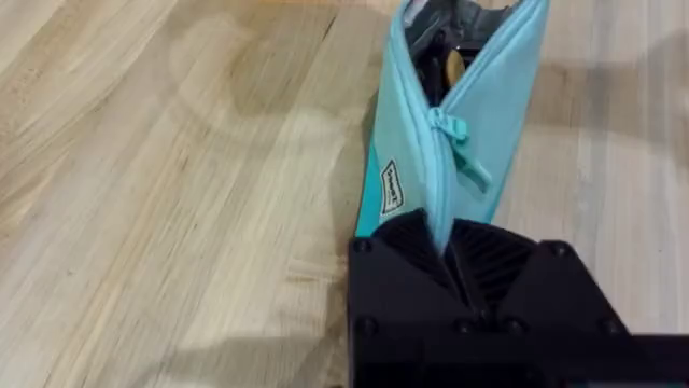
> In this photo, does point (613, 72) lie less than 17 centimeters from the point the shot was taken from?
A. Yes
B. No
B. No
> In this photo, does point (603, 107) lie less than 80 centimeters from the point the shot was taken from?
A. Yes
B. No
A. Yes
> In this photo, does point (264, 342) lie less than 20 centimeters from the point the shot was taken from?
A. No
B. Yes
A. No
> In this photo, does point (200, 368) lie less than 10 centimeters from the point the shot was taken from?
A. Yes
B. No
B. No
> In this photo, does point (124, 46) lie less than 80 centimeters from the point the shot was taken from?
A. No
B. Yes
B. Yes
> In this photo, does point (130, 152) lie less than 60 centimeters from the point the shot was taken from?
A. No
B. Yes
B. Yes
